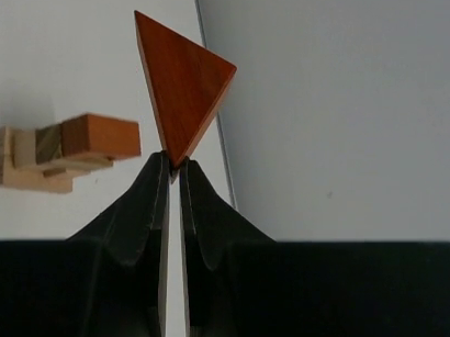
how far till the fingertips are even with the reddish-brown triangular wedge at pixel (180,85)
Answer in m. Tell me briefly.
=> Close to 0.020 meters.
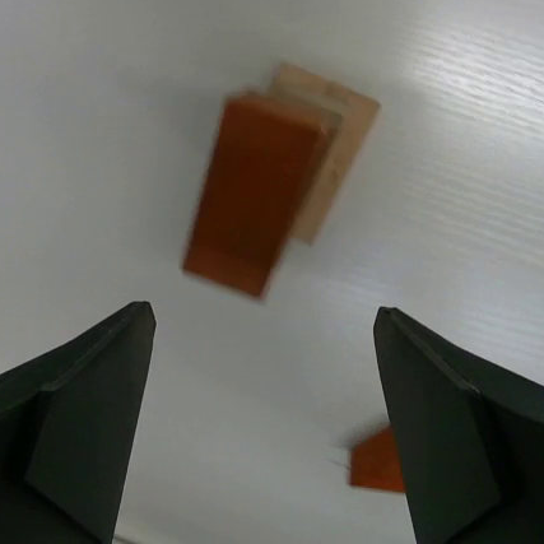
how far till the fingertips are even with the reddish-brown block
Answer in m. Tell me briefly.
=> Close to 0.030 meters.
